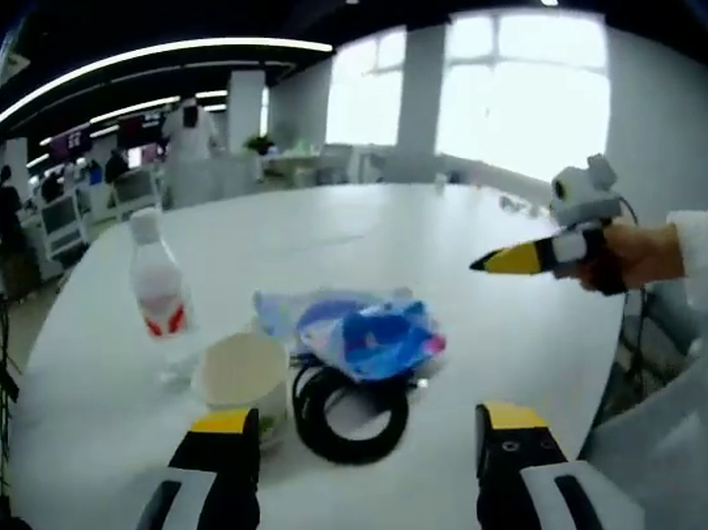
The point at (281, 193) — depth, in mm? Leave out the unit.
1037
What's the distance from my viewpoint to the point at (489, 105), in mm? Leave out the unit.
2106
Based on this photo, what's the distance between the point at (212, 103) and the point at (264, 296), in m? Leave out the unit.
6.172
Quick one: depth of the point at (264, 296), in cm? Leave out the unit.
34.3
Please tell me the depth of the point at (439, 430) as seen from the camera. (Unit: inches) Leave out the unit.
8.4
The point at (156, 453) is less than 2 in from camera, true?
No.
